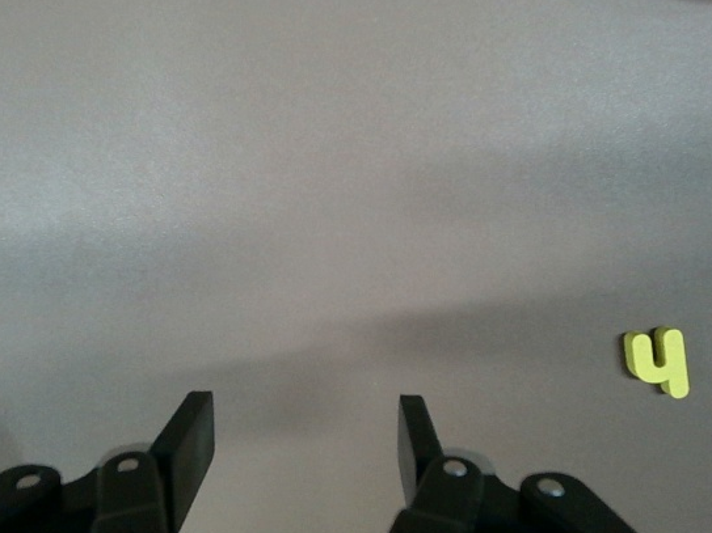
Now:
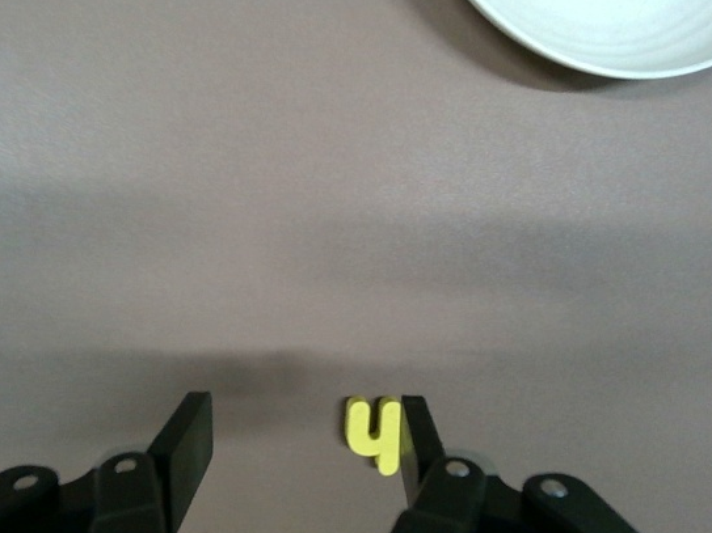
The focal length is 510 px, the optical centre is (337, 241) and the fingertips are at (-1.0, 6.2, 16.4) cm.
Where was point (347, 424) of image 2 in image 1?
[630, 357]
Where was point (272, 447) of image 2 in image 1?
[562, 389]
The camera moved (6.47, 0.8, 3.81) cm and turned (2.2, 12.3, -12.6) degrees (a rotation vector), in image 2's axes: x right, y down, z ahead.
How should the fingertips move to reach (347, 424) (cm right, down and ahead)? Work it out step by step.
Same point in image 1: (630, 357)
Lens distortion: small
Without the rotation = (630, 357) rotated by (-2.2, -12.3, 12.6) degrees = (471, 412)
Shift in x = 471 - 347 = 124 px
Pixels from centre = 471 - 337 = 134 px
Depth = (focal length · move right - pixels from centre · move ahead) / shift = (510 · 6.47 - 134 · 3.81) / 124 = (3299.7 - 510.54) / 124 = 2789.16 / 124 = 22.5 cm
Right of the camera = (x - centre x) · depth / focal length = (347 - 337) · 22.5 / 510 = 0.4 cm
Down from the camera = (y - centre y) · depth / focal length = (424 - 241) · 22.5 / 510 = 8.1 cm
Offset = (right, down, depth) - fingertips = (0.4, 8.1, 22.5) - (-1.0, 6.2, 16.4) = (1.4, 1.9, 6.1) cm
Between the fingers? no
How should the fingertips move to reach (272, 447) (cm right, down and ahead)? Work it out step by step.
Same point in image 1: (562, 389)
Lens distortion: small
Without the rotation = (562, 389) rotated by (-2.2, -12.3, 12.6) degrees = (407, 433)
Shift in x = 407 - 272 = 135 px
Pixels from centre = 407 - 337 = 70 px
Depth = (focal length · move right - pixels from centre · move ahead) / shift = (510 · 6.47 - 70 · 3.81) / 135 = (3299.7 - 266.7) / 135 = 3033 / 135 = 22.5 cm
Right of the camera = (x - centre x) · depth / focal length = (272 - 337) · 22.5 / 510 = -2.9 cm
Down from the camera = (y - centre y) · depth / focal length = (447 - 241) · 22.5 / 510 = 9.1 cm
Offset = (right, down, depth) - fingertips = (-2.9, 9.1, 22.5) - (-1.0, 6.2, 16.4) = (-1.9, 2.9, 6.1) cm
Between the fingers? no
